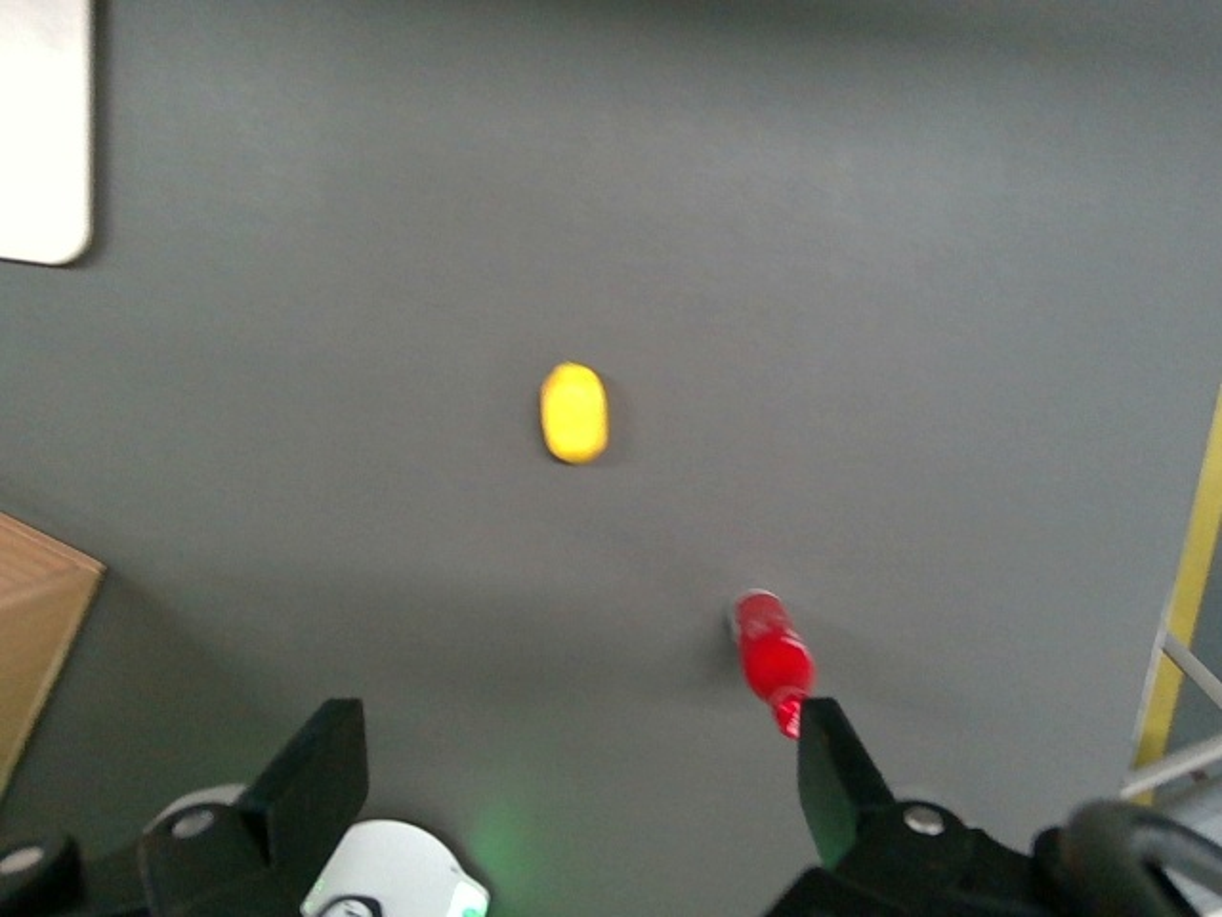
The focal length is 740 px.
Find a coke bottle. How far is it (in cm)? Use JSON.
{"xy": [770, 660], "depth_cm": 52.6}
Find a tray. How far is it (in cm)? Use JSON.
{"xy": [44, 130], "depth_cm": 60.4}
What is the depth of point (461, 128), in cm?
59.9
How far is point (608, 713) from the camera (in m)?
0.675
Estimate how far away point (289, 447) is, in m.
0.642
